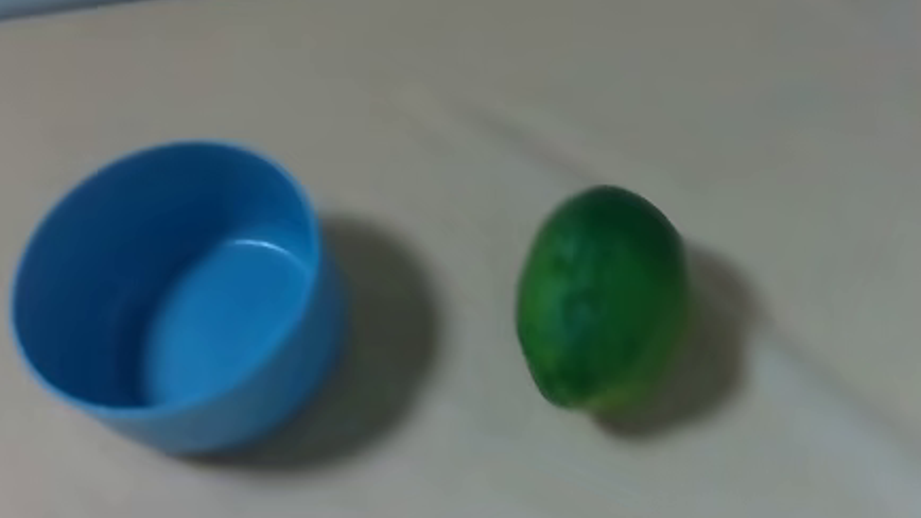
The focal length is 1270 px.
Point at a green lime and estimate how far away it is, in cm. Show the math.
Location: (601, 298)
Endpoints: (590, 410), (618, 187)
Apparent size = √((618 − 590)² + (410 − 187)²) = 225 px
Physical size ≈ 8.1 cm
Depth = focal length × physical size / apparent size = 1270 × 8.1 / 225 = 45.7 cm
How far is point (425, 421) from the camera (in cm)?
48.4
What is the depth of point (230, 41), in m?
0.595
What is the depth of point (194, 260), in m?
0.528
